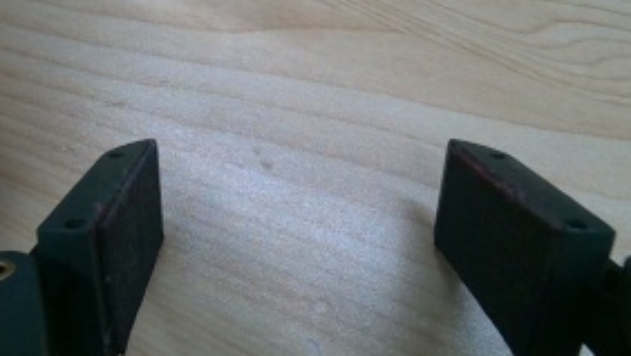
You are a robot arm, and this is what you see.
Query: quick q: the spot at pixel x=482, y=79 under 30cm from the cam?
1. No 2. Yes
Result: 2. Yes
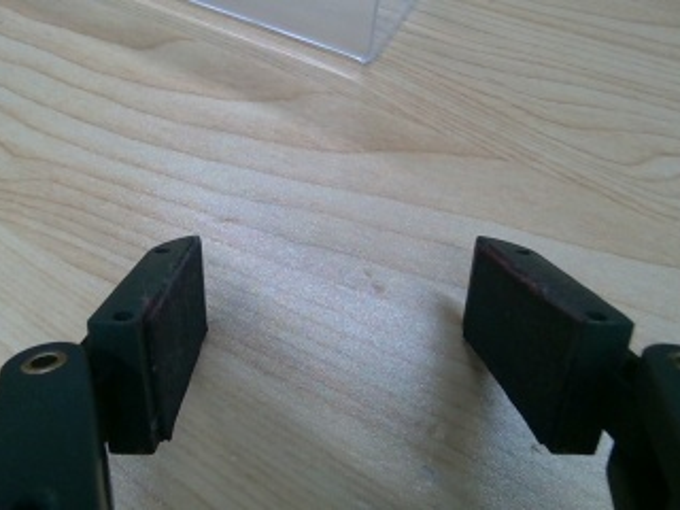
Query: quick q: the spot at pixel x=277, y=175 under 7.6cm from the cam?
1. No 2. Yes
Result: 1. No
